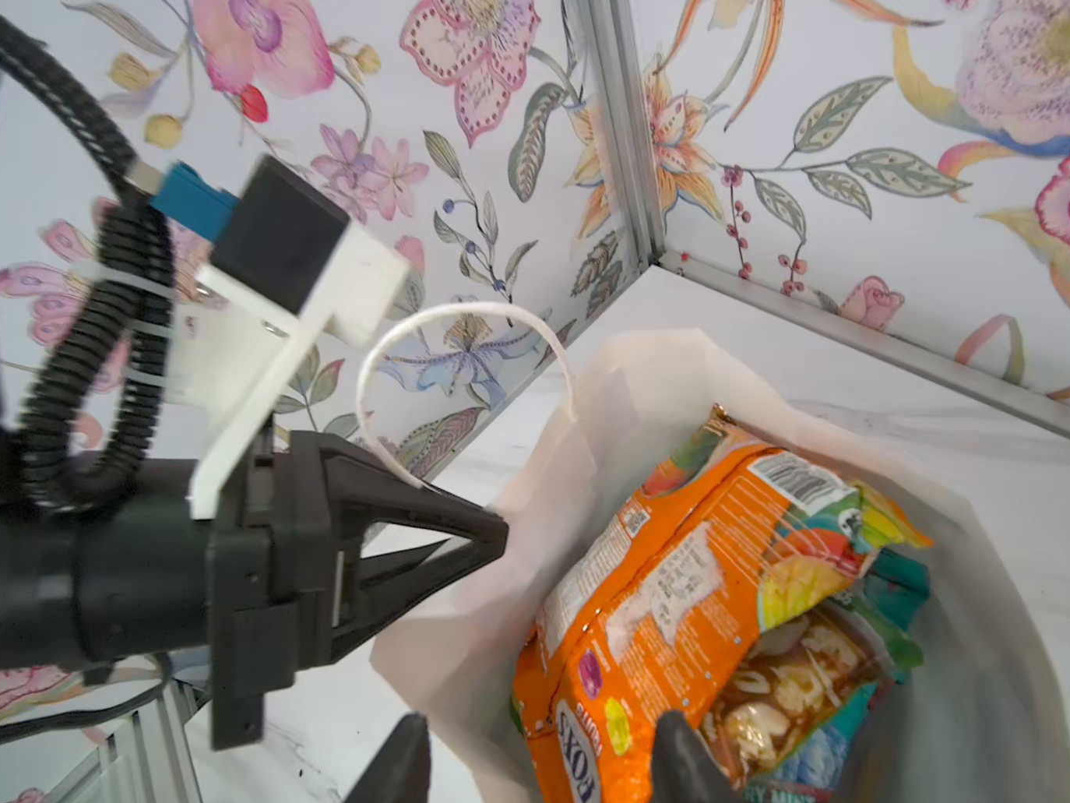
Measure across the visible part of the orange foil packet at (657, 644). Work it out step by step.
Physical size ≈ 15.0 cm
Edge pixels: (536, 771), (826, 470)
Size in the image = √((826 - 536)² + (771 - 470)²) = 418 px
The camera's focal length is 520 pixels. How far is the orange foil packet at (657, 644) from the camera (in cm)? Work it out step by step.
Depth = focal length × physical size / size in the image = 520 × 15.0 / 418 = 18.7 cm
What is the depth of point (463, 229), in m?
0.534
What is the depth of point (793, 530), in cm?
16.2
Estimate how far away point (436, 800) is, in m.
0.410
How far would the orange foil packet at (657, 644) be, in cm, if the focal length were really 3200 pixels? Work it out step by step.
Depth = focal length × physical size / size in the image = 3200 × 15.0 / 418 = 114.8 cm
